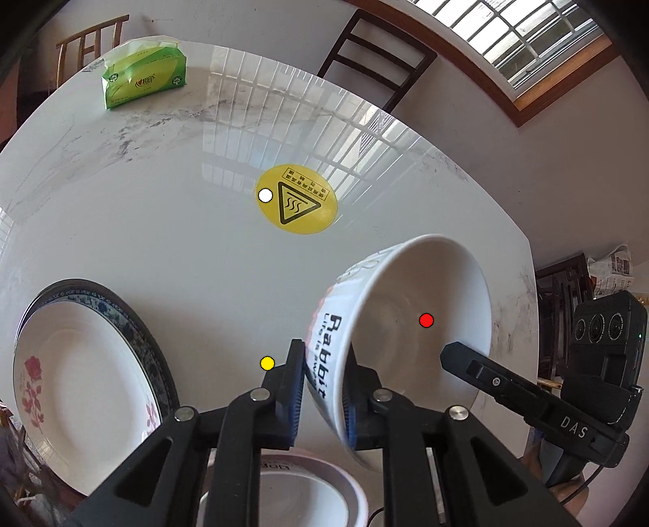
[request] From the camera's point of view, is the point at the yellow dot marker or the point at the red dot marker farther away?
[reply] the point at the yellow dot marker
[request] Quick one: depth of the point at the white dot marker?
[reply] 25.6 centimetres
